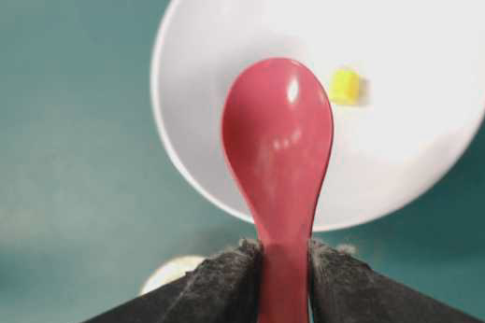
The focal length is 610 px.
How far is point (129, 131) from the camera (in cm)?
35.2
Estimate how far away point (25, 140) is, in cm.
36.7
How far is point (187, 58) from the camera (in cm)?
29.1
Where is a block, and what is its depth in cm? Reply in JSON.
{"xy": [344, 86], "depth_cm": 29.9}
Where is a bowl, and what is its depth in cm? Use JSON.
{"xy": [421, 140], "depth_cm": 28.4}
